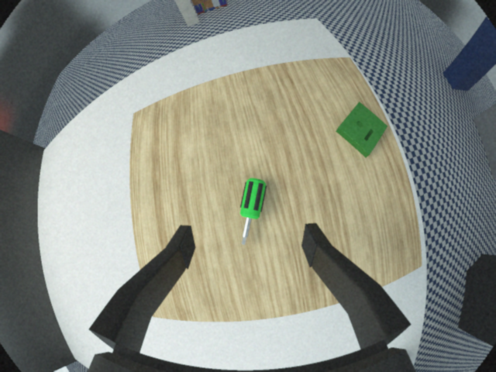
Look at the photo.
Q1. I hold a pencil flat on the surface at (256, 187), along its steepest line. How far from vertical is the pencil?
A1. 82°

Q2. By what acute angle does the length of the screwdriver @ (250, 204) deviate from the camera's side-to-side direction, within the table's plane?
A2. 78°

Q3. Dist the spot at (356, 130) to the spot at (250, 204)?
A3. 18 cm

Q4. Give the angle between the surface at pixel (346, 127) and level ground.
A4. 1°

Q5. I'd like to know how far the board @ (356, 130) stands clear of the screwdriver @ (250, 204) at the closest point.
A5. 13 cm

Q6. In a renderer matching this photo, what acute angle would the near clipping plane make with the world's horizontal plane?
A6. 14°

